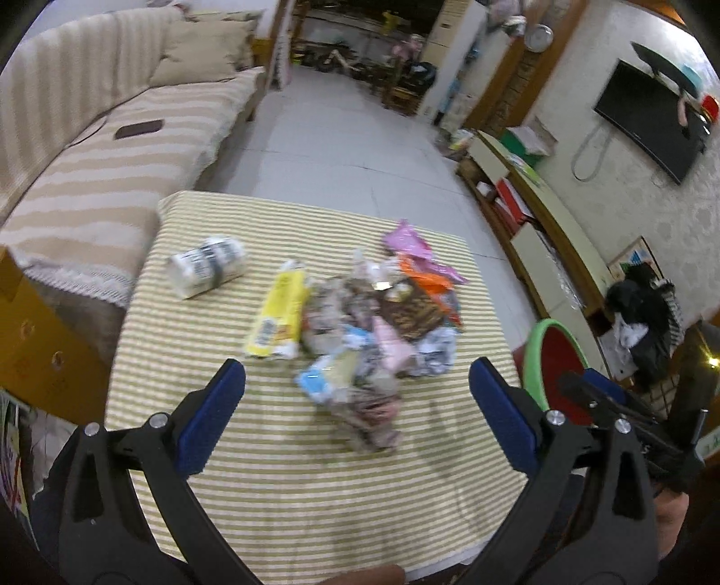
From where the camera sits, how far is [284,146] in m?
1.418

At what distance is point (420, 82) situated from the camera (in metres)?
2.289

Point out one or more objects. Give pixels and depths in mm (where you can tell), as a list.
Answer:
- television [648,117]
- striped table [288,486]: 198 mm
- striped sofa [99,149]
- low cabinet [540,216]: 1189 mm
- yellow packet [279,315]: 278 mm
- white roll [207,268]: 267 mm

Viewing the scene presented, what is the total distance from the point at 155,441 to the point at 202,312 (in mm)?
250

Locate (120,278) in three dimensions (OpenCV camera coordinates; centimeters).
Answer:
(-36.6, -0.6, 30.8)

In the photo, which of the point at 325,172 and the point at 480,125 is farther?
the point at 480,125

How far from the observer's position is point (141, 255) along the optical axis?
14.09 inches

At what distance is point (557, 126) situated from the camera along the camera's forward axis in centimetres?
132.7

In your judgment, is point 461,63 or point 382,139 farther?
point 461,63

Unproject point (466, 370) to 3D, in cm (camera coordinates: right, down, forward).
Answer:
(14.5, 11.9, 34.2)

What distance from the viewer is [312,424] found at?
0.245m

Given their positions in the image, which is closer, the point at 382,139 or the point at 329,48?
the point at 382,139

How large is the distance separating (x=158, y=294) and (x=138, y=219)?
23.5cm

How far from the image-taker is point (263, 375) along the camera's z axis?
25.9 centimetres

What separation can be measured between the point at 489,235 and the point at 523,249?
0.866 feet

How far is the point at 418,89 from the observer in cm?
236.7

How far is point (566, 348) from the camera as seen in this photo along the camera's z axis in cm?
44.6

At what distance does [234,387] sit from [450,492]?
11.04 inches
